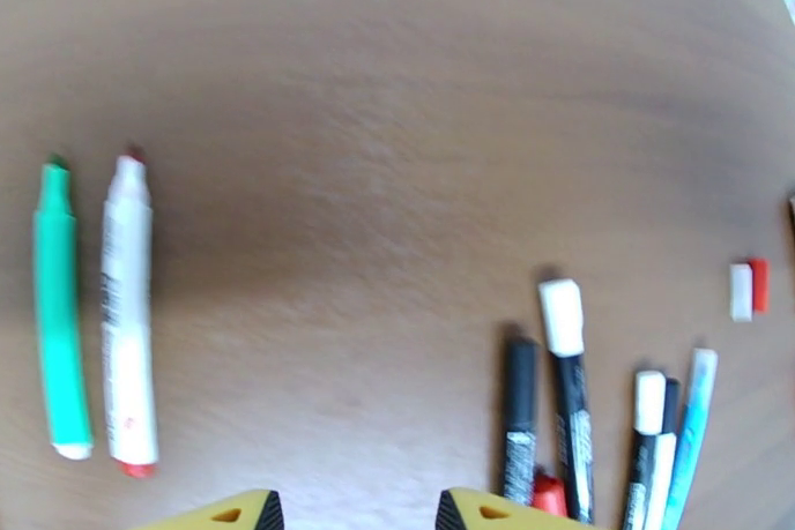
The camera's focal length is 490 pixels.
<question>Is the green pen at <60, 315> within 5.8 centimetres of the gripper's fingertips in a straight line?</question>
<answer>No</answer>
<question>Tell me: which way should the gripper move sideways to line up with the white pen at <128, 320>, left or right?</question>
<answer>Left</answer>
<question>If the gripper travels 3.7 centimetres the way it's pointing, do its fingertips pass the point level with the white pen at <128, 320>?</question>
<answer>No</answer>
